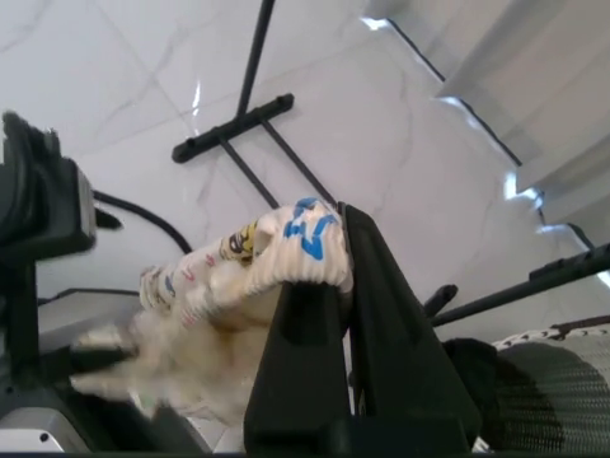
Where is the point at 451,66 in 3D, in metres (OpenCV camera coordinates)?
(0.509, -0.563, 1.425)

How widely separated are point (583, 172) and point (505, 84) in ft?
1.191

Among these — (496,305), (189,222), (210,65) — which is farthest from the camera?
(210,65)

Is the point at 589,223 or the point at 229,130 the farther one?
the point at 589,223

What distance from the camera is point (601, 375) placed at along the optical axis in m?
0.792

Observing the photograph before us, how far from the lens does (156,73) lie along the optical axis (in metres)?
1.138

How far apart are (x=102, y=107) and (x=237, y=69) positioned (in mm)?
404

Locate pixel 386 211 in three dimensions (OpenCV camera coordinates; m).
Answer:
(0.237, -0.050, 1.197)

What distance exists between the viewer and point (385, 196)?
1.217 meters

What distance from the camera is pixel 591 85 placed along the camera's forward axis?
3.733ft

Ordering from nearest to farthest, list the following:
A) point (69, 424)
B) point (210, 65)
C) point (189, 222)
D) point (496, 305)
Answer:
point (69, 424) < point (496, 305) < point (189, 222) < point (210, 65)

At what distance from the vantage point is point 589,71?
3.683ft

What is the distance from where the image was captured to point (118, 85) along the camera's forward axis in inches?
42.65

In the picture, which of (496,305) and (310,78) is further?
(310,78)

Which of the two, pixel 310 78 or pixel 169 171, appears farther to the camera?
pixel 310 78

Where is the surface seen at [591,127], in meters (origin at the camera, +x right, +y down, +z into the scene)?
(0.810, -0.286, 1.158)

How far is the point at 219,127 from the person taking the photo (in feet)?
3.597

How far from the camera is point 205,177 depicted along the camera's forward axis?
1065mm

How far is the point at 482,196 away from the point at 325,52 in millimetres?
698

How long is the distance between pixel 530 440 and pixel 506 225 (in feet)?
2.084

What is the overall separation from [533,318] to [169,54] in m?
1.313

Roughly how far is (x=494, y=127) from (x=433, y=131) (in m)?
0.233

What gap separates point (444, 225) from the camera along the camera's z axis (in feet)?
4.065
